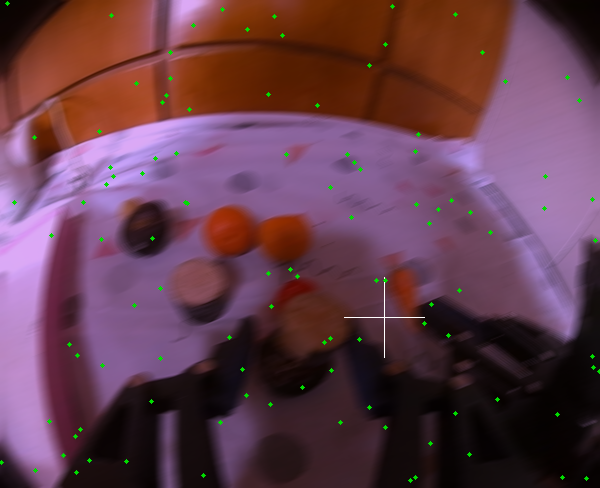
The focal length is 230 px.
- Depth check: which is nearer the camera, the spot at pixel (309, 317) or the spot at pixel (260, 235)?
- the spot at pixel (309, 317)
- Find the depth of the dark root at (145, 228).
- 6.0 inches
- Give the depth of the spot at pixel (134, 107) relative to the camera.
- 10.0 inches
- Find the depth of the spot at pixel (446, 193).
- 12.5 inches
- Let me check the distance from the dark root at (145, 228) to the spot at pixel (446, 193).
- 16.4 inches
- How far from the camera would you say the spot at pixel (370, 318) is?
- 6.3 inches
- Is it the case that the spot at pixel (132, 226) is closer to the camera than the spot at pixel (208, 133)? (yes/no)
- yes
